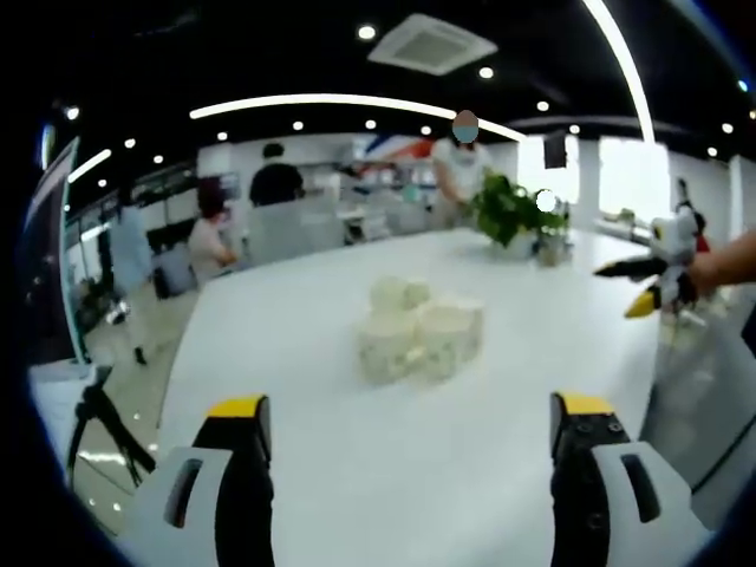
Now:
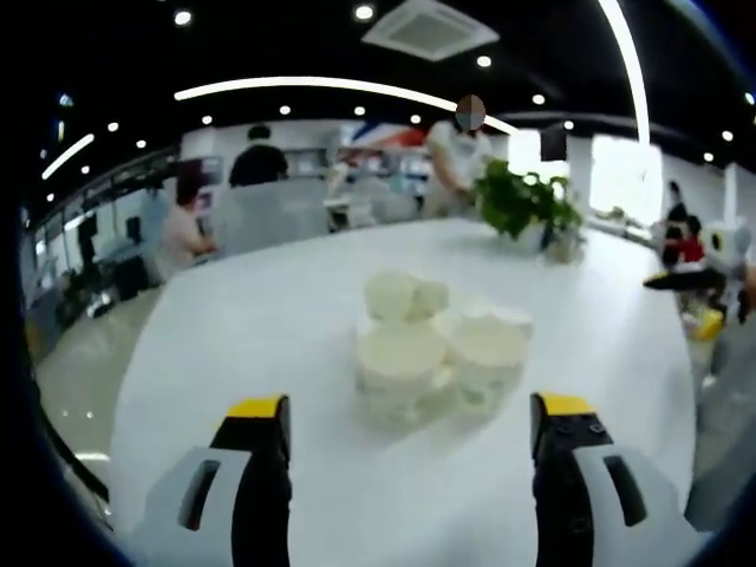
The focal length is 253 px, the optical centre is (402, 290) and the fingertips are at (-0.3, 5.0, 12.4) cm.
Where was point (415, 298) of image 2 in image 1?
[405, 294]
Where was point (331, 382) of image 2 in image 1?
[338, 373]
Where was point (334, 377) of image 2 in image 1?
[342, 369]
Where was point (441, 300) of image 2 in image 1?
[424, 295]
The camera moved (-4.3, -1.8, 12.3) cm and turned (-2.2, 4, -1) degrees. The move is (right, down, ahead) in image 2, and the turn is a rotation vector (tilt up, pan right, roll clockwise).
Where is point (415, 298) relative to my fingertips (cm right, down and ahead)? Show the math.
Match in image 1: (405, 294)
Lens distortion: small
Without the rotation = (405, 294) rotated by (2.2, -4, 1) degrees = (387, 284)
Disparity in x = 387 - 415 = -28 px
Pixels from centre = 387 - 402 = -15 px
Depth = (focal length · move right - pixels from centre · move ahead) / disparity = (253 · (-4.3) - (-15) · 12.3) / (-28) = (-1087.9 - (-184.5)) / (-28) = -903.4 / (-28) = 32.3 cm
Right of the camera = (x - centre x) · depth / focal length = (415 - 402) · 32.3 / 253 = 1.7 cm
Down from the camera = (y - centre y) · depth / focal length = (298 - 290) · 32.3 / 253 = 1.0 cm
Offset = (right, down, depth) - fingertips = (1.7, 1.0, 32.3) - (-0.3, 5.0, 12.4) = (2.0, -4.0, 19.9) cm
Between the fingers? no
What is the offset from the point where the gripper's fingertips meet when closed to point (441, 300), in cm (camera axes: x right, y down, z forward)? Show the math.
Match in image 1: (424, 295)
Lens distortion: small
Without the rotation = (424, 295) rotated by (2.2, -4, 1) degrees = (406, 286)
Disparity in x = 406 - 441 = -35 px
Pixels from centre = 406 - 402 = 4 px
Depth = (focal length · move right - pixels from centre · move ahead) / disparity = (253 · (-4.3) - 4 · 12.3) / (-35) = (-1087.9 - 49.2) / (-35) = -1137.1 / (-35) = 32.5 cm
Right of the camera = (x - centre x) · depth / focal length = (441 - 402) · 32.5 / 253 = 5.0 cm
Down from the camera = (y - centre y) · depth / focal length = (300 - 290) · 32.5 / 253 = 1.3 cm
Offset = (right, down, depth) - fingertips = (5.0, 1.3, 32.5) - (-0.3, 5.0, 12.4) = (5.3, -3.7, 20.1) cm
Between the fingers? no
